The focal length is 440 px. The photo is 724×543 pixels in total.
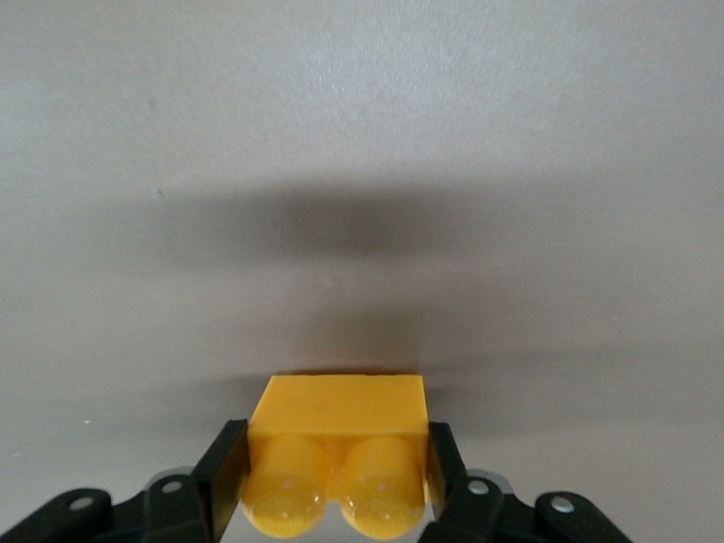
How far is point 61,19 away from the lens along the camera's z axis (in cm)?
14.9

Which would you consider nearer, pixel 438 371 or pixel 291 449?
pixel 291 449

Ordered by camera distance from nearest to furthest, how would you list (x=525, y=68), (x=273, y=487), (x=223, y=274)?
1. (x=273, y=487)
2. (x=525, y=68)
3. (x=223, y=274)

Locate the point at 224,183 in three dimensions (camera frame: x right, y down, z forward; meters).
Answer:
(-0.053, -0.035, 0.165)

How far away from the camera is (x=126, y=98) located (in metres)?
0.156

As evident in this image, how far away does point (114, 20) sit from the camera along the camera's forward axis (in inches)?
5.83

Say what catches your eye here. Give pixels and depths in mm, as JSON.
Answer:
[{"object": "block", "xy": [337, 425], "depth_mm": 146}]

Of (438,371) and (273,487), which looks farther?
(438,371)

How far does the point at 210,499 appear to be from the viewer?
0.120 meters

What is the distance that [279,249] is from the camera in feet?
0.564

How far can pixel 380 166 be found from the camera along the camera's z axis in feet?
0.529

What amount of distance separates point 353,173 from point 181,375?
11.5 centimetres

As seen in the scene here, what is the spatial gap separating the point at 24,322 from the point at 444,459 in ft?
0.592

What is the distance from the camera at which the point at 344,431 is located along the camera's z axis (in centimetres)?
14.3

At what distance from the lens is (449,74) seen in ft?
0.495

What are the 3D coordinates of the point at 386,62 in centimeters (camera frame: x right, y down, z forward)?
(0.7, -7.4, 15.0)

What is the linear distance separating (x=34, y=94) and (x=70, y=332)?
9.4 cm

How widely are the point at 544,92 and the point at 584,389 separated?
0.401 ft
